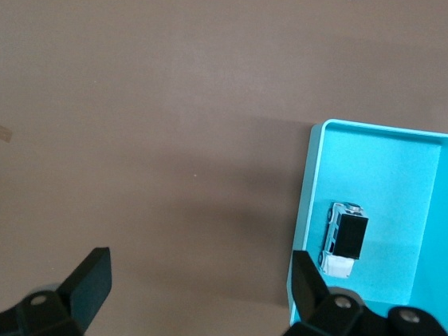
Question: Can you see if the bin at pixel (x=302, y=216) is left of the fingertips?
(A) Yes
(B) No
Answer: B

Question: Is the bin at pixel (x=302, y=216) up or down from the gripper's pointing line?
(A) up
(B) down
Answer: B

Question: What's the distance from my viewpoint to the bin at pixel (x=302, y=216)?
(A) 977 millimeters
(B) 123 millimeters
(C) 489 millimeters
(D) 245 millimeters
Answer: C

